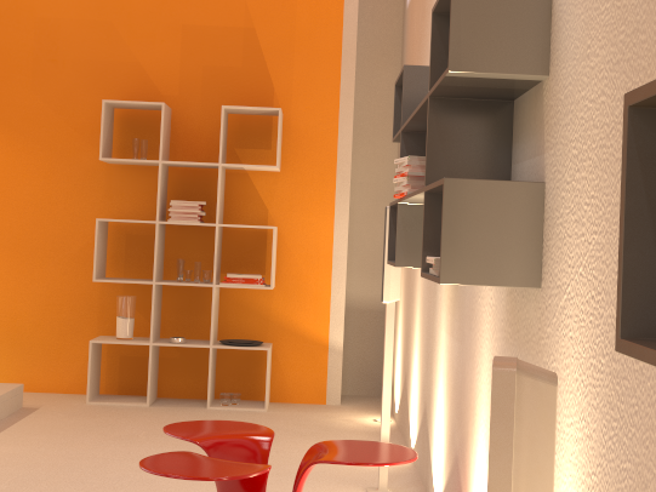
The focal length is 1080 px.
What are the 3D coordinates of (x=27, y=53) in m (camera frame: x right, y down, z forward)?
(-2.09, -1.34, 7.46)

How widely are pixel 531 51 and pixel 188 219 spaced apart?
15.4ft

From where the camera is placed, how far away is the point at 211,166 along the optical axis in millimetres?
7235

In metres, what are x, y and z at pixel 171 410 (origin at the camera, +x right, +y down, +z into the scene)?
(-1.01, 1.06, 7.00)

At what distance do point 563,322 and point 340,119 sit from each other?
520cm

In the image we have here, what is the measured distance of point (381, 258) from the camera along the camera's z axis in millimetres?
8006

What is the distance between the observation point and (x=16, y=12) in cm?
746

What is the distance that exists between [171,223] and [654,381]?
5560 mm

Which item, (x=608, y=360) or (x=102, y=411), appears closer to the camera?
(x=608, y=360)

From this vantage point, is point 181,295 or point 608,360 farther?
point 181,295

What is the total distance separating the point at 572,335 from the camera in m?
2.32

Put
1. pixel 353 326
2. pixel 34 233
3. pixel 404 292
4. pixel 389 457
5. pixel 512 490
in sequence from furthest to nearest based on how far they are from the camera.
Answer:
pixel 353 326 > pixel 34 233 > pixel 404 292 > pixel 389 457 > pixel 512 490

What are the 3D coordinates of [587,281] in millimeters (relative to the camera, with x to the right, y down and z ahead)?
(534, 73, 2212)

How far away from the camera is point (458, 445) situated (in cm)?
401

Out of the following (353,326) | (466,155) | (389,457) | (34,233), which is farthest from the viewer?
(353,326)

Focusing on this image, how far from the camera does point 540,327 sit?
2.66m

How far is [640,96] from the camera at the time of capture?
3.40 feet

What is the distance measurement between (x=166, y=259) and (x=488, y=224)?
5.06m

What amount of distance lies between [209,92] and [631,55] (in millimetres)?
5745

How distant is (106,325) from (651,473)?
609 cm

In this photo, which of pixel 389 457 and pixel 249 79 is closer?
pixel 389 457

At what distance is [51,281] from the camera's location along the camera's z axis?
7483mm

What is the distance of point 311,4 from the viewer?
748cm
